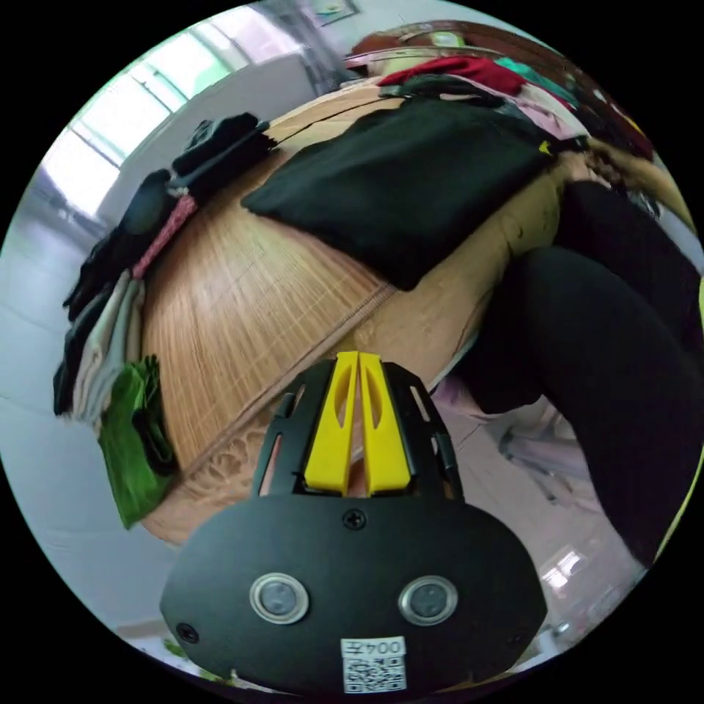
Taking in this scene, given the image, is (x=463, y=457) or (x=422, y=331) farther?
(x=463, y=457)

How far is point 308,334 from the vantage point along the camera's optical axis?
232 millimetres

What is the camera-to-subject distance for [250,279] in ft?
0.968

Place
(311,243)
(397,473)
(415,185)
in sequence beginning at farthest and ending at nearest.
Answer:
(311,243) → (415,185) → (397,473)

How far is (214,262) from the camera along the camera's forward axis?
1.169ft

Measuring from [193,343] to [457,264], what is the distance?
17.08 inches

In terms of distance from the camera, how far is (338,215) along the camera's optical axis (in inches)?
8.09

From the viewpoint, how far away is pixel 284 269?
0.905 feet

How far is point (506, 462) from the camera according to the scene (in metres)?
0.679

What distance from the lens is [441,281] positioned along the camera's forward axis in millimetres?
224

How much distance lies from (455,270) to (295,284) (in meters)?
0.207

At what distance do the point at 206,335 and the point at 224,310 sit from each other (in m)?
0.053

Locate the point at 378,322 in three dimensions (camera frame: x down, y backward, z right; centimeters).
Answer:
(-4.0, -22.6, 2.5)

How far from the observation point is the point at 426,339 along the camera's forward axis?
0.251 m

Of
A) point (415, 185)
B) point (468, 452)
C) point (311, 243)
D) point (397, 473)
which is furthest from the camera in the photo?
point (468, 452)

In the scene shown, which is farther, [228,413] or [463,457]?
[463,457]

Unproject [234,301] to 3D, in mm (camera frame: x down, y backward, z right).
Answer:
(-93, -293, -194)

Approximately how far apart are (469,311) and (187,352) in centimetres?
47.5

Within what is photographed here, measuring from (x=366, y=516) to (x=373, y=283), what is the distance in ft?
0.727

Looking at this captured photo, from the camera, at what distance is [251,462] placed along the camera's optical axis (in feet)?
0.813

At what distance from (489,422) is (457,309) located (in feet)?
2.397

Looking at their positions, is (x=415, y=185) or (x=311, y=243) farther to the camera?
(x=311, y=243)

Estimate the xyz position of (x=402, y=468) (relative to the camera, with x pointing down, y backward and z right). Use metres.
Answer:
(0.038, -0.065, 0.017)
